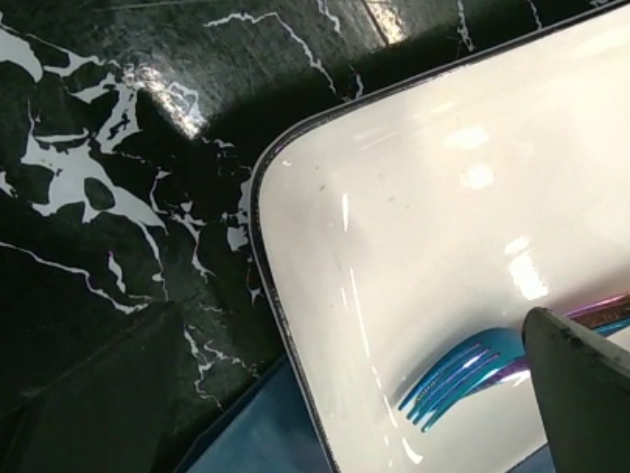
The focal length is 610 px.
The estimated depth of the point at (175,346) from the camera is 149 millimeters.
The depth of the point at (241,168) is 182 millimeters.
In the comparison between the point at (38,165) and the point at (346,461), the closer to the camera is the point at (38,165).
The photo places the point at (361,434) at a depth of 192 millimeters.
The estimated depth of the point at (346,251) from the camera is 185 millimeters.
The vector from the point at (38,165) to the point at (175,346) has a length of 58 millimeters.
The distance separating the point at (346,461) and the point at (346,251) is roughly 66 millimeters.
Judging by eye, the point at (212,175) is 178 millimeters from the camera.
